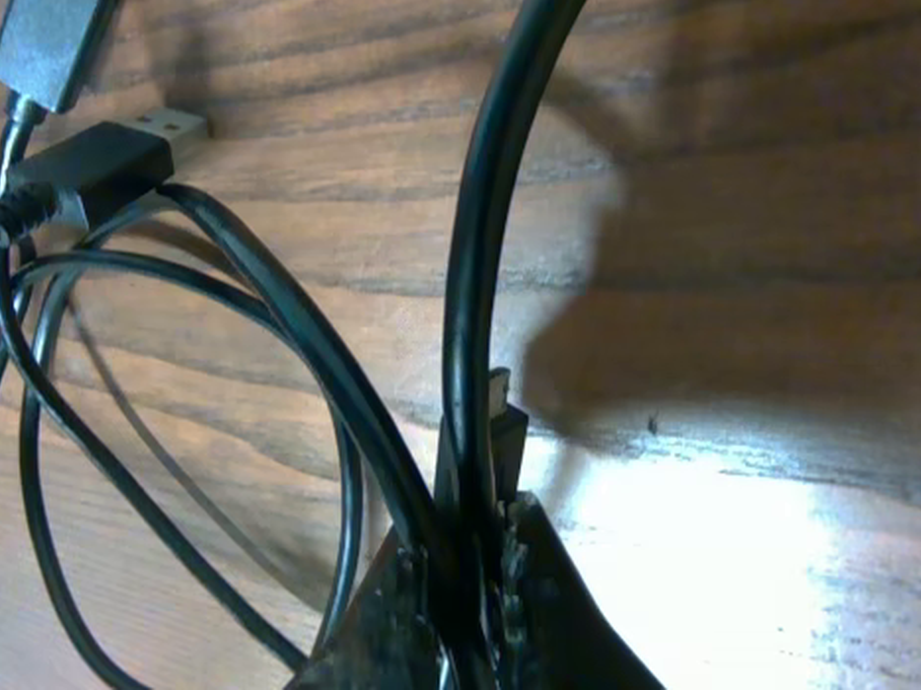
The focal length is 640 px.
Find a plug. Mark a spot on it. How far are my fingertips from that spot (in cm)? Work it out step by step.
Where the fingertips would meet: at (452, 566), depth ≈ 9.5 cm
Plug: at (62, 28), depth ≈ 11.9 cm
Ahead = object depth − fingertip depth = 11.9 − 9.5 = 2.4 cm
Right of the fingertips ≈ -7.4 cm
Down from the fingertips ≈ -9.2 cm
Straight-line distance = √(ahead² + right² + down²) = √(2.4² + (-7.4)² + (-9.2)²) = 12.0 cm
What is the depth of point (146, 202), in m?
0.118
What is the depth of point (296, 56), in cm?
10.7
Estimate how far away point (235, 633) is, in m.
0.182
